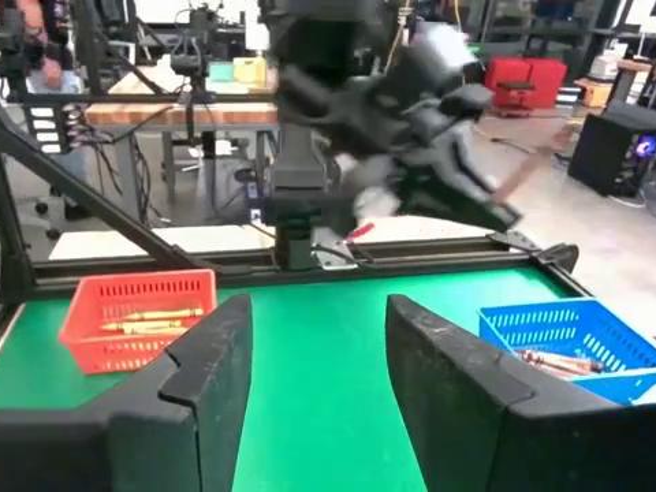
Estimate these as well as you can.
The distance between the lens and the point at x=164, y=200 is 8 ft.
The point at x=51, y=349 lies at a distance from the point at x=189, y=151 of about 8 ft.
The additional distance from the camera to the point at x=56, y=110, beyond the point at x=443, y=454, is 4 ft.
